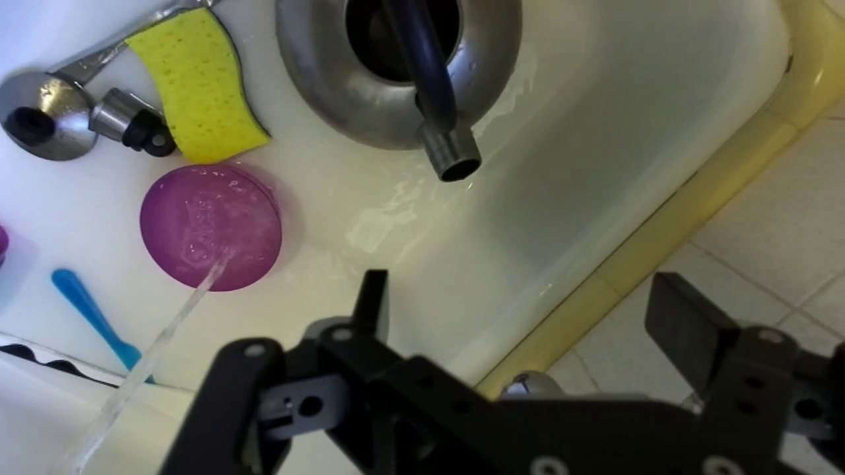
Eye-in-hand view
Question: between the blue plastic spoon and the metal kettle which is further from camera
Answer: the blue plastic spoon

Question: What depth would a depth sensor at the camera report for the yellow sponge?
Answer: 40.0 cm

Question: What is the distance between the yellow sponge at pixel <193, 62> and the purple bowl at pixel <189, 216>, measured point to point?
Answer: 12.9 cm

